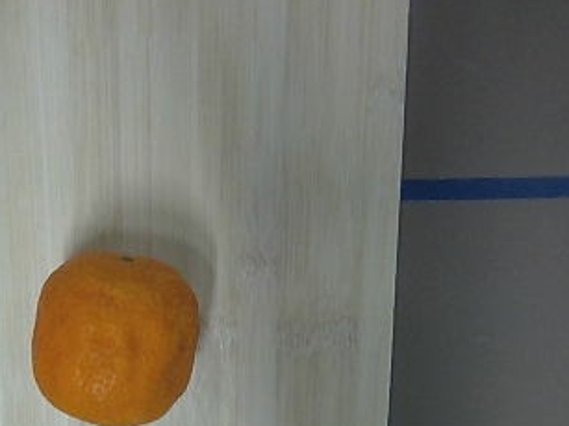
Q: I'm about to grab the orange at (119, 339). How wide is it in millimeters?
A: 70
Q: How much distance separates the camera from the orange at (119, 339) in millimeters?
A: 343
